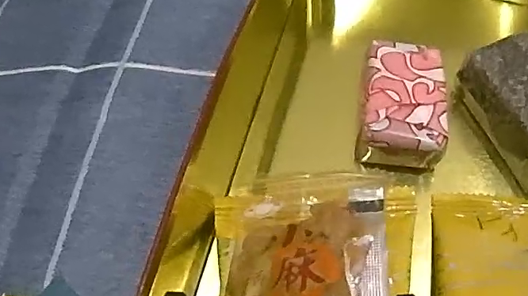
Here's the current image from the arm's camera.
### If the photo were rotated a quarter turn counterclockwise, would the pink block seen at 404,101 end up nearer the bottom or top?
top

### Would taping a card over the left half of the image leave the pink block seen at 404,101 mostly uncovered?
yes

